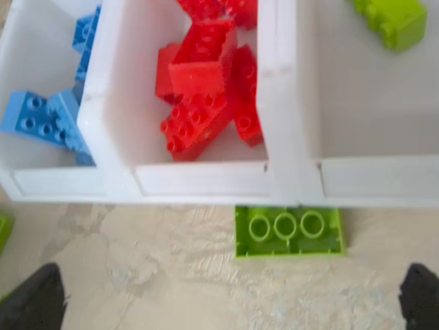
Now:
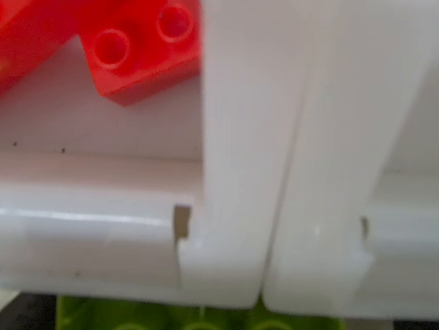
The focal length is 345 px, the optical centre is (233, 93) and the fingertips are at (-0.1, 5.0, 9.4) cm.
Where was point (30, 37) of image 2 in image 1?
[218, 122]
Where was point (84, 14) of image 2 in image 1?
[234, 112]
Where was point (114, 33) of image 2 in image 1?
[244, 117]
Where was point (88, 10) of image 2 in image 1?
[236, 110]
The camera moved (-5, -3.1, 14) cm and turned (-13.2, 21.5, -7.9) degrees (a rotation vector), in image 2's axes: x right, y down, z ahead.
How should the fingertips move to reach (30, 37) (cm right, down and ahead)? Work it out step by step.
Same point in image 1: (218, 122)
Lens distortion: small
Without the rotation = (218, 122) rotated by (13.2, -21.5, 7.9) degrees = (80, 28)
Shift in x = 80 - 30 = 50 px
Pixels from centre = 80 - 233 = -153 px
Depth = (focal length * move right - pixels from centre * move ahead) / shift = (345 * (-5) - (-153) * 14) / 50 = (-1725 - (-2142)) / 50 = 417 / 50 = 8.3 cm
Right of the camera = (x - centre x) * depth / focal length = (30 - 233) * 8.3 / 345 = -4.9 cm
Down from the camera = (y - centre y) * depth / focal length = (37 - 93) * 8.3 / 345 = -1.3 cm
From the fingertips = (right, down, depth) - fingertips = (-4.9, -1.3, 8.3) - (-0.1, 5.0, 9.4) = (-4.8, -6.3, -1.1) cm
Between the fingers? no
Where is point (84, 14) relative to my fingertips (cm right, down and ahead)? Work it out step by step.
Same point in image 1: (234, 112)
Lens distortion: small, but non-square pixels can throw off triangulation
Depth: about 8.1 cm
Right of the camera = (x - centre x) * depth / focal length = (84 - 233) * 8.1 / 345 = -3.5 cm
Down from the camera = (y - centre y) * depth / focal length = (14 - 93) * 8.1 / 345 = -1.9 cm
From the fingertips = (right, down, depth) - fingertips = (-3.5, -1.9, 8.1) - (-0.1, 5.0, 9.4) = (-3.4, -6.9, -1.3) cm
Between the fingers? no
